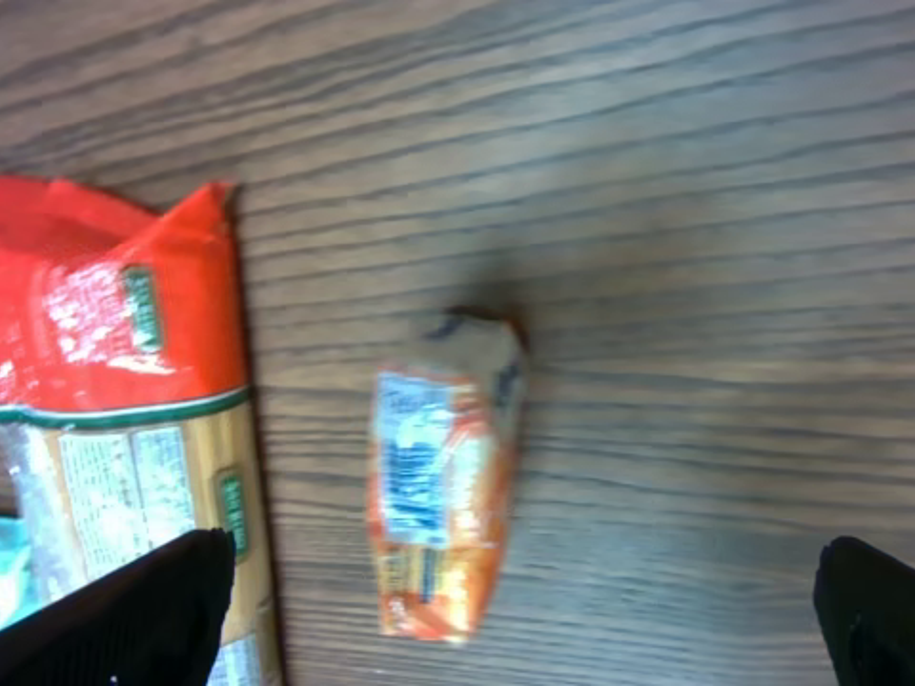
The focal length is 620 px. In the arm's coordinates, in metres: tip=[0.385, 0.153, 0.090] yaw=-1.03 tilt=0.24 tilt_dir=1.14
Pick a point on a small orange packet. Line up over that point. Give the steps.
Small orange packet: at (450, 387)
Where the gripper would land: (570, 383)
Gap right in the picture: about -0.024 m
Gap up in the picture: about 0.013 m
Picture right, in the arm's axes = (cos(yaw), sin(yaw)) = (cos(-1.03), sin(-1.03)) = (0.515, -0.857)
Picture up, in the arm's axes = (-sin(yaw), cos(yaw)) = (0.857, 0.515)
Move = gap right * picture right + gap up * picture up = -0.024 * (0.515, -0.857) + 0.013 * (0.857, 0.515) = (-0.001, 0.027) m
Target = tip + move = (0.385, 0.153) + (-0.001, 0.027) = (0.384, 0.180) m
Length of the move = sqrt((-0.001)^2 + 0.027^2) = 0.027 m
Lined up before moving (within 0.02 m)? 0.027 >= 0.02, so no
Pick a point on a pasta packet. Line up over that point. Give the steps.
Pasta packet: at (103, 305)
Where the gripper would land: (570, 383)
Gap right in the picture: about -0.126 m
Gap up in the picture: about 0.025 m
Picture right, in the arm's axes = (cos(yaw), sin(yaw)) = (cos(-1.03), sin(-1.03)) = (0.515, -0.857)
Picture up, in the arm's axes = (-sin(yaw), cos(yaw)) = (0.857, 0.515)
Move = gap right * picture right + gap up * picture up = -0.126 * (0.515, -0.857) + 0.025 * (0.857, 0.515) = (-0.043, 0.121) m
Target = tip + move = (0.385, 0.153) + (-0.043, 0.121) = (0.342, 0.274) m
Length of the move = sqrt((-0.043)^2 + 0.121^2) = 0.128 m
Lined up before moving (within 0.02 m)? 0.128 >= 0.02, so no
